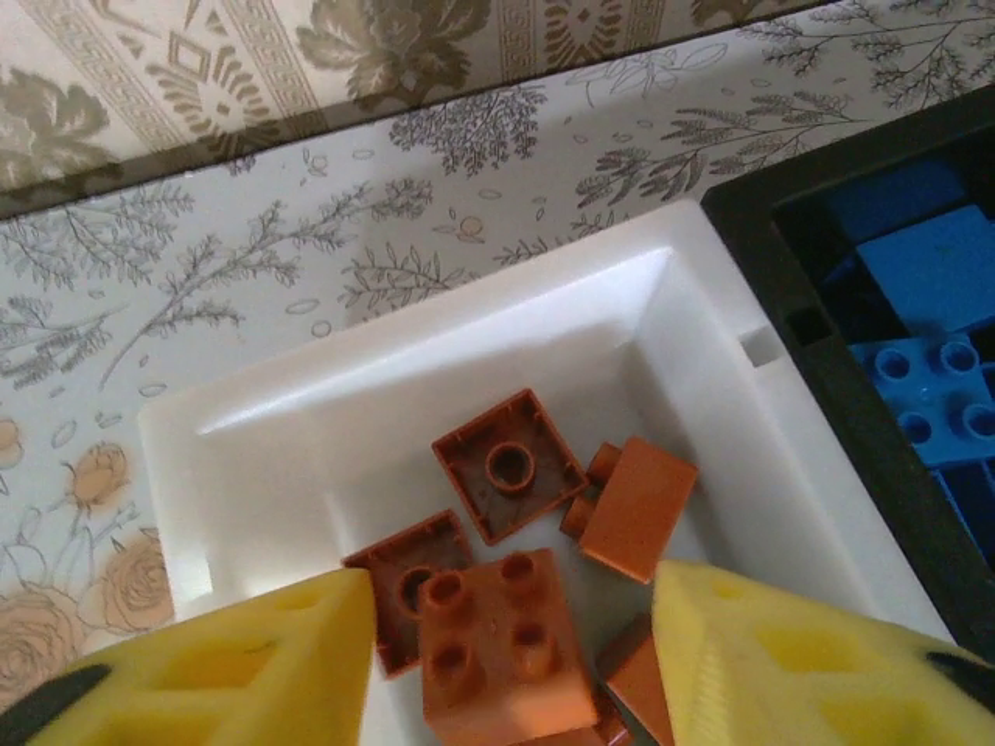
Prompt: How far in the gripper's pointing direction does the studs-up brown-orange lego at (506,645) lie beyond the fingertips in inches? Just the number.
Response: 0.8

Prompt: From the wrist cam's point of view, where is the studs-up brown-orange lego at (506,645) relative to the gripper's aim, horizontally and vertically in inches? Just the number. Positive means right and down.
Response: [+0.0, +1.4]

